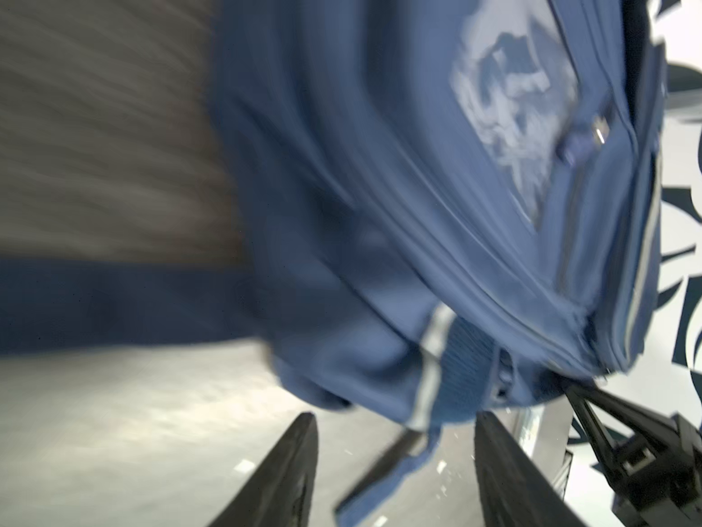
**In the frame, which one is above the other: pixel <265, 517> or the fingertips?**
In the frame, the fingertips are above pixel <265, 517>.

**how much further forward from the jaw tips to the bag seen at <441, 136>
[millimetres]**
Looks like 28 millimetres.

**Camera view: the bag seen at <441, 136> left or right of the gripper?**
right

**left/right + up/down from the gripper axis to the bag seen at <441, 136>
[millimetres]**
It's 15 millimetres to the right and 79 millimetres up.

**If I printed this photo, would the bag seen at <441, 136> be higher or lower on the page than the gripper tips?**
The bag seen at <441, 136> is higher in the photo.

